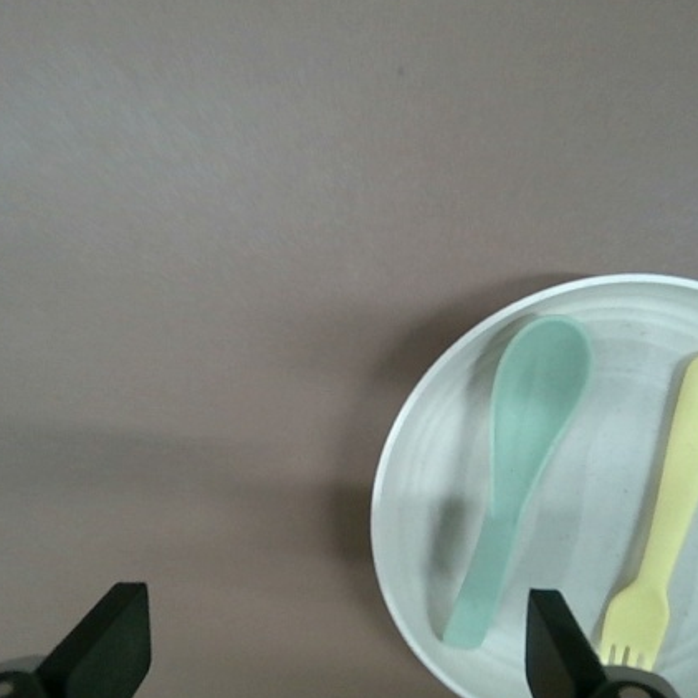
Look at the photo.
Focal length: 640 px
Q1. Taking the fork seen at (682, 490) as zero, is the gripper's sideways error toward the camera's right or left?
A1. left

Q2. If the fork seen at (682, 490) were pushed a little toward the left edge of the frame, would it get farther from the centre?
A2. no

